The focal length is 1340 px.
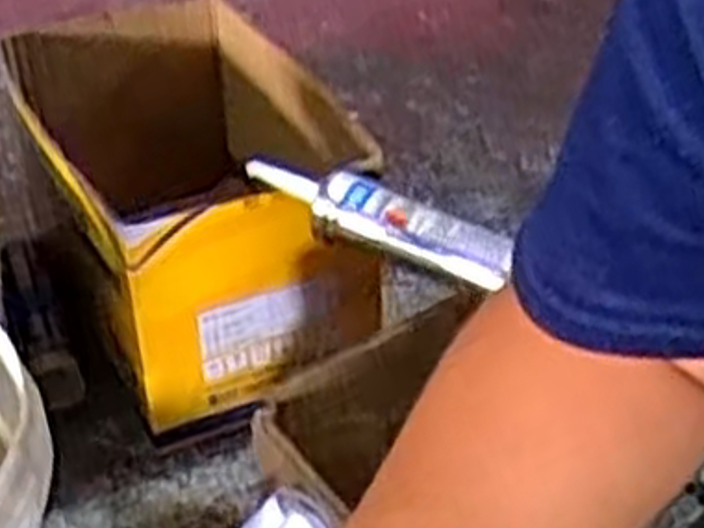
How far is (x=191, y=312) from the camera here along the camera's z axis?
1049 mm

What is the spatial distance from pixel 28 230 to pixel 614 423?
108.5 cm

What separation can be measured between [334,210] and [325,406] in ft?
0.468

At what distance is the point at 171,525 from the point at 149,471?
7.0 centimetres

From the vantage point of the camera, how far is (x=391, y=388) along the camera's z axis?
966 mm

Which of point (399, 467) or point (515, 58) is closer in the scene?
point (399, 467)

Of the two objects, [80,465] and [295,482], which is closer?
[295,482]

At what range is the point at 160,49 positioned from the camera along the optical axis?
1348mm

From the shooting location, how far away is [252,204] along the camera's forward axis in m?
1.022

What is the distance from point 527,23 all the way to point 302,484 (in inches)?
40.43

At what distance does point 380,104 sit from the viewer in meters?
1.617

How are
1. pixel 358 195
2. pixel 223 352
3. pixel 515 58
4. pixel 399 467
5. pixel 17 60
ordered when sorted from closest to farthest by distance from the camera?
pixel 399 467, pixel 358 195, pixel 223 352, pixel 17 60, pixel 515 58

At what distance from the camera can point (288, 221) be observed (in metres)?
1.042

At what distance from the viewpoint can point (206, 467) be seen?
1121 millimetres

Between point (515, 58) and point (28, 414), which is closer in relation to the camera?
point (28, 414)

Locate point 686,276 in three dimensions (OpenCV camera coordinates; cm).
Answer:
(9.6, 0.4, 39.2)

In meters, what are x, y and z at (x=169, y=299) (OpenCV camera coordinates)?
(-0.141, 0.027, 1.033)

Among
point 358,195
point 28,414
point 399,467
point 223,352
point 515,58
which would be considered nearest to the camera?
point 399,467

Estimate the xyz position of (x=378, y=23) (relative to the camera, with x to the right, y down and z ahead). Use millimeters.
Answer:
(35, -318, 1787)

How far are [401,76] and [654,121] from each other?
1335mm

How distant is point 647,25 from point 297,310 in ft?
2.563

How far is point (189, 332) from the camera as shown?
1057 mm

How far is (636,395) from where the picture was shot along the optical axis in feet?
1.553
